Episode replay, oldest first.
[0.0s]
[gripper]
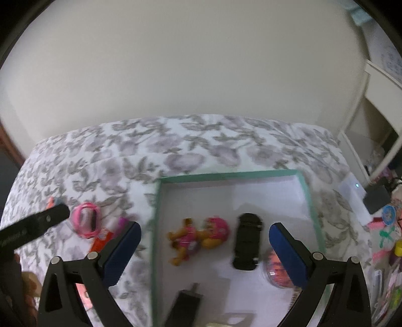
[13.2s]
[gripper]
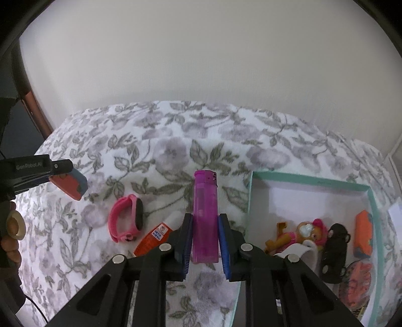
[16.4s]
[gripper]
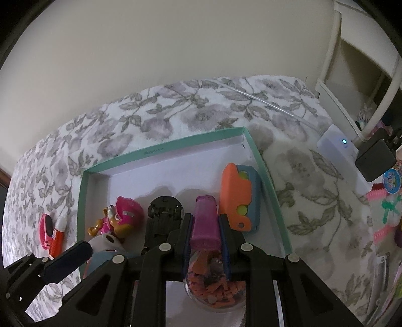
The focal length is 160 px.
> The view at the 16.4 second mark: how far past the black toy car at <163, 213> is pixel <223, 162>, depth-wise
0.045 m
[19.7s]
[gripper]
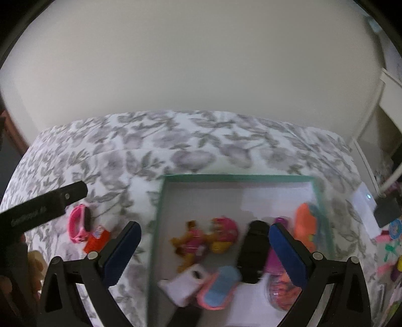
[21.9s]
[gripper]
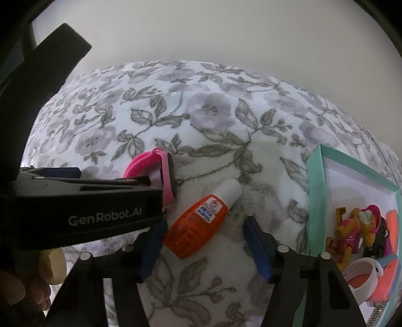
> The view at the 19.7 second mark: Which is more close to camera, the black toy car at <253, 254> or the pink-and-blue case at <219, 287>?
The pink-and-blue case
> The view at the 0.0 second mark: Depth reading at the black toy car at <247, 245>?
0.167 m
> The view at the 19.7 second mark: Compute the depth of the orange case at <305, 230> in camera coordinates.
0.160 m
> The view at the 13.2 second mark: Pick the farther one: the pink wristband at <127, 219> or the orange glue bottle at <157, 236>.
The pink wristband
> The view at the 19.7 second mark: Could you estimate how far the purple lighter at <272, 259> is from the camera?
0.138 m
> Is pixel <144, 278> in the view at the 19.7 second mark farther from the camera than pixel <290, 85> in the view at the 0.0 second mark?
Nope
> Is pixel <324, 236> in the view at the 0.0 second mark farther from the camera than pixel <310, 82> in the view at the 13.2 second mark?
Nope
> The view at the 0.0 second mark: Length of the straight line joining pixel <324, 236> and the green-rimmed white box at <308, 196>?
0.078 m
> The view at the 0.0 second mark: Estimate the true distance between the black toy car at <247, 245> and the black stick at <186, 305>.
0.100 m
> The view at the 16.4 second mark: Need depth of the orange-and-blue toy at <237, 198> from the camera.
0.144 m
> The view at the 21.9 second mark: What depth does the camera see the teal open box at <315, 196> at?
0.113 m
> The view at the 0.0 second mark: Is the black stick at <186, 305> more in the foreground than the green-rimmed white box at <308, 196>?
Yep
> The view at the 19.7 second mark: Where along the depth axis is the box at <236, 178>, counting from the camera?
0.210 m
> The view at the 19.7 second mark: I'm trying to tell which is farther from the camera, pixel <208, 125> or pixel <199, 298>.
Pixel <208, 125>
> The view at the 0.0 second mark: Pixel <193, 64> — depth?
0.283 m
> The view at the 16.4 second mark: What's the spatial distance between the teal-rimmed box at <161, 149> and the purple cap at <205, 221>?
0.111 m
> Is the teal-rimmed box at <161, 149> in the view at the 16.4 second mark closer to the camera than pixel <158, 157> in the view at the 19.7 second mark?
Yep
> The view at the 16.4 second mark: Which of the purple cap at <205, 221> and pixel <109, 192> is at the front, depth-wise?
The purple cap at <205, 221>
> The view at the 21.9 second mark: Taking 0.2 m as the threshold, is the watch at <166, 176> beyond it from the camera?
Nope
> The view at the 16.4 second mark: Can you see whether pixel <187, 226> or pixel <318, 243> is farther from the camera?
Pixel <318, 243>
